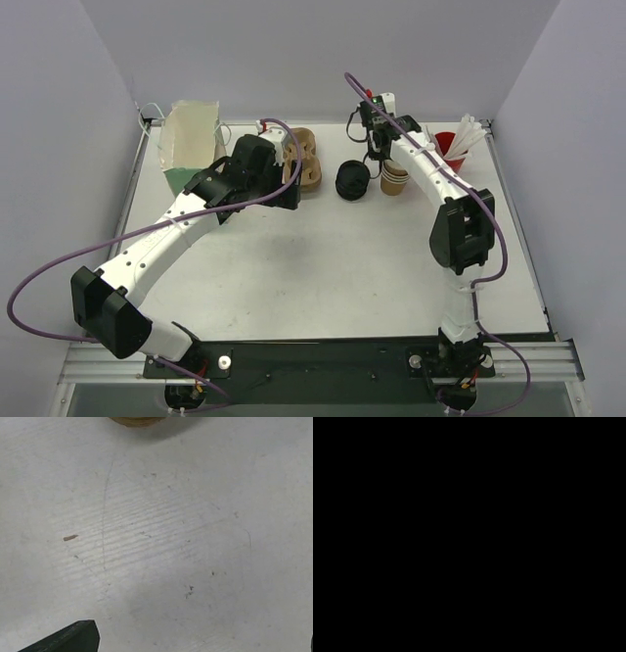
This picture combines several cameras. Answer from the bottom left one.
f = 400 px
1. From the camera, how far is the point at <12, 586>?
approx. 0.358 metres
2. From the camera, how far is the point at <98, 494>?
approx. 0.363 metres
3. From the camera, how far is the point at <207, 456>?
approx. 0.366 metres
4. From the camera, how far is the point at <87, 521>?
approx. 0.362 metres
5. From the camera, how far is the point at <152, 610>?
approx. 0.357 metres
